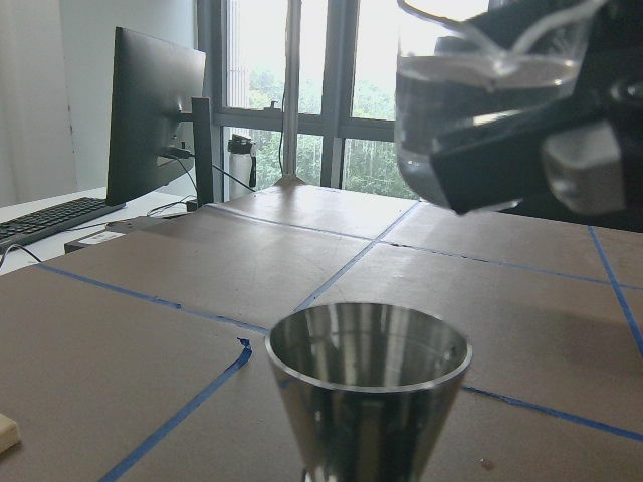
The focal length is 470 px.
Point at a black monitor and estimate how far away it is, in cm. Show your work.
Position in the image: (157, 87)
Endpoints: (160, 185), (161, 40)
Apparent size = sqrt((161 - 160)^2 + (185 - 40)^2) = 145 px
Actual size: about 31.1 cm
Depth = focal length * actual size / apparent size = 470 * 31.1 / 145 = 100.8 cm
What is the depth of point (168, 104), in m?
1.03
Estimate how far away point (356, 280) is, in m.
0.70
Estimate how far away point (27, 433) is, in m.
0.37
